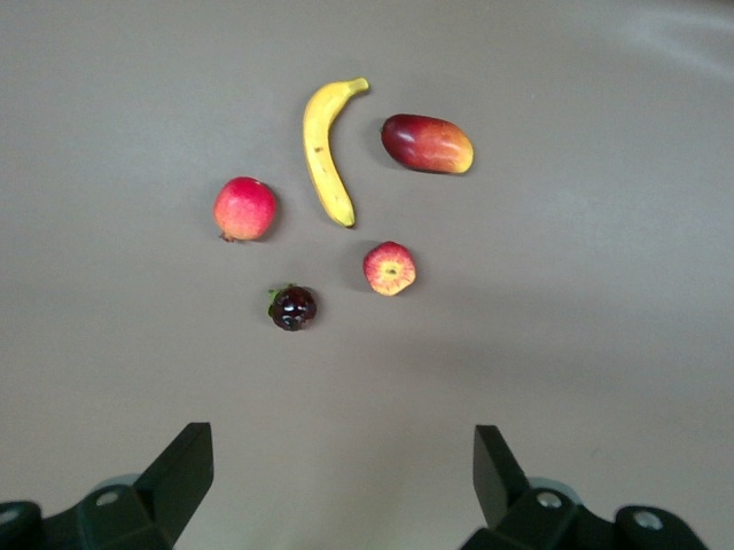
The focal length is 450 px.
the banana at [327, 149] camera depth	57 cm
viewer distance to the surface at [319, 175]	57 cm
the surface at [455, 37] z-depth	58 cm
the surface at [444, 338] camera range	64 cm
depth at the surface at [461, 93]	59 cm
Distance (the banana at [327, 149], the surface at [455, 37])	23 cm
